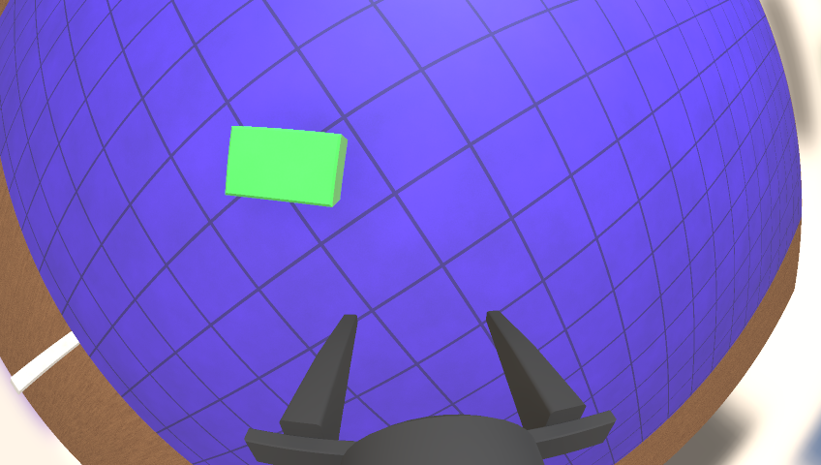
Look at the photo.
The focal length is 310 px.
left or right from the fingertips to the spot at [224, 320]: Left
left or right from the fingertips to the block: Left
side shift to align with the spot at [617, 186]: 6.1 inches to the right
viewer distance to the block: 5.5 inches
